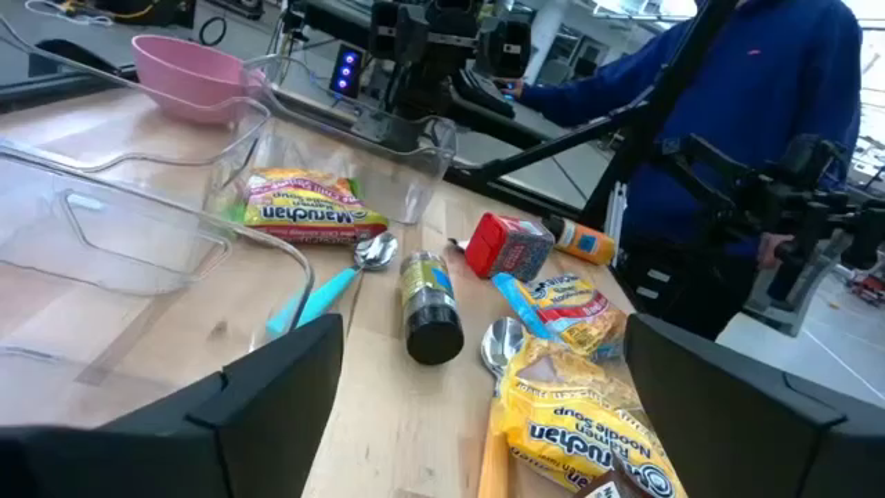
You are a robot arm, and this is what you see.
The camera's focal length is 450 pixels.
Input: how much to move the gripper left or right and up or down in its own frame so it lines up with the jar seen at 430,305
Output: left by 0.023m / down by 0.099m
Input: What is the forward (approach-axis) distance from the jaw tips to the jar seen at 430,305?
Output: around 0.213m
